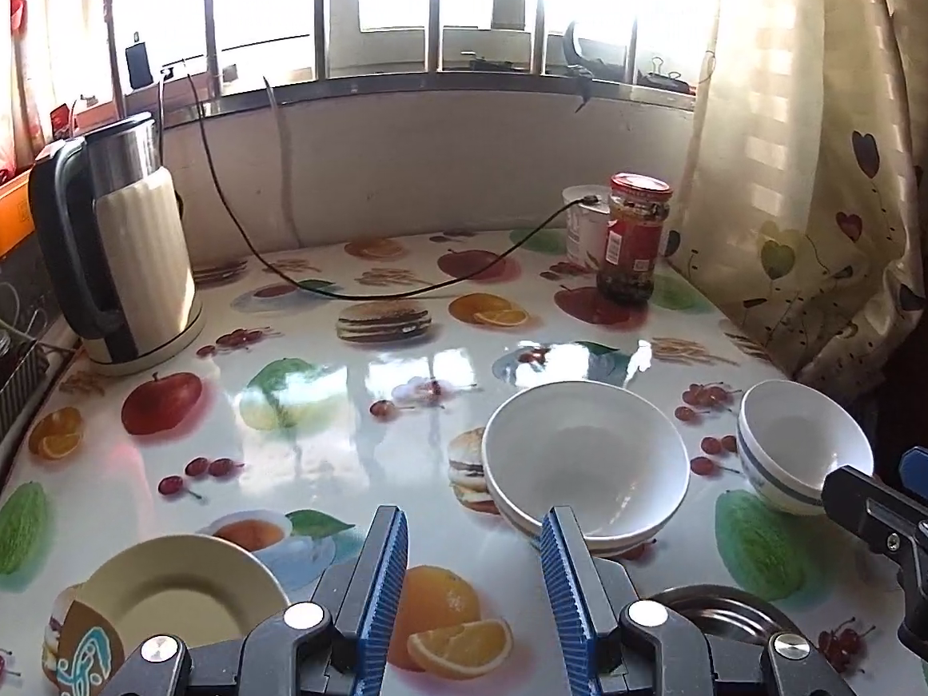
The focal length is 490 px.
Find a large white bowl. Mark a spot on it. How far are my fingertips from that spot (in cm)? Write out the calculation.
Where the fingertips would meet: pixel (468, 523), depth ~ 13.1 cm
Large white bowl: pixel (586, 446), depth ~ 28.5 cm
Ahead = object depth - fingertip depth = 28.5 - 13.1 = 15.4 cm
Right of the fingertips ~ 7.0 cm
Down from the fingertips ~ -0.5 cm
Straight-line distance = sqrt(ahead**2 + right**2 + down**2) = sqrt(15.4**2 + 7.0**2 + (-0.5)**2) = 16.9 cm
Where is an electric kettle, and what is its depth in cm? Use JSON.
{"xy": [102, 200], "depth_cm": 30.9}
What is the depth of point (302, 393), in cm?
39.1
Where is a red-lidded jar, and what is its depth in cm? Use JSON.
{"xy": [639, 200], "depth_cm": 44.0}
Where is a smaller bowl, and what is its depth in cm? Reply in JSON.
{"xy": [794, 435], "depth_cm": 31.2}
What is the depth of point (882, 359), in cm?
50.7
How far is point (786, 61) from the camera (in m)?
0.39
